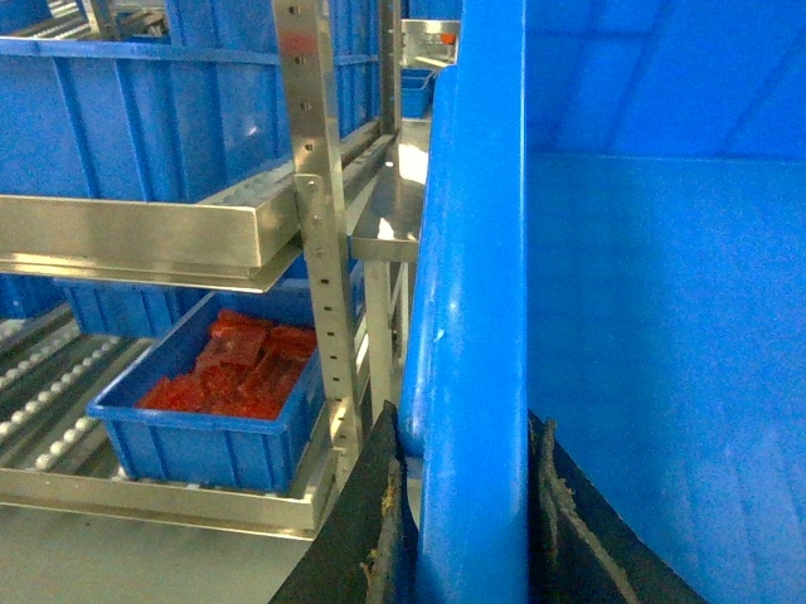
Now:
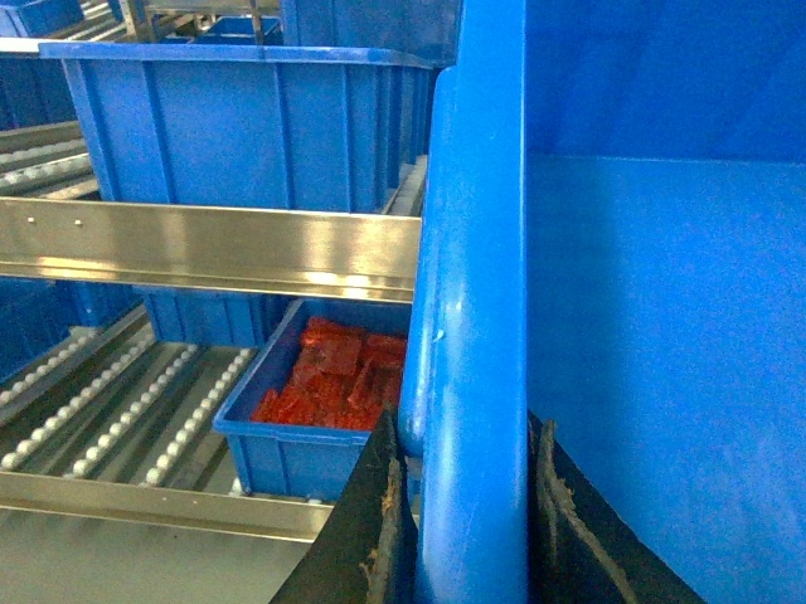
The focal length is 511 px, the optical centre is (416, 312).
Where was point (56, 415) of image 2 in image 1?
out of view
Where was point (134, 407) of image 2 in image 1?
[41, 396]
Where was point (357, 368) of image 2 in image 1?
[257, 358]
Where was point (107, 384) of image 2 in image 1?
[22, 374]
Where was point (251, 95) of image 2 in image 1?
[24, 81]
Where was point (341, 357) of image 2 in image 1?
[245, 348]
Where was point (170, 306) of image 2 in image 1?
[91, 299]
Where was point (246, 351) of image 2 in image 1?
hidden
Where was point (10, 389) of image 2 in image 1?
out of view
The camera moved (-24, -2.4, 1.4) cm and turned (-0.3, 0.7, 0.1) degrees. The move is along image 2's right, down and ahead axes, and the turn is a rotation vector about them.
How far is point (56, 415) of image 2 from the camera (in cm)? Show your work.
Match in image 1: out of view, so can't triangulate
Estimated depth ≈ 111.6 cm
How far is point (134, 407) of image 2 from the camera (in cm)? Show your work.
Match in image 1: (41, 396)
Lens distortion: small
Without the rotation = (41, 396) rotated by (0.3, -0.7, -0.1) degrees = (32, 395)
Disparity in x = 32 - 134 = -102 px
Pixels from centre = 32 - 416 = -384 px
Depth = (focal length × move right - pixels from centre × move ahead) / disparity = (511 × (-24) - (-384) × 1.4) / (-102) = (-12264 - (-537.6)) / (-102) = -11726.4 / (-102) = 115.0 cm
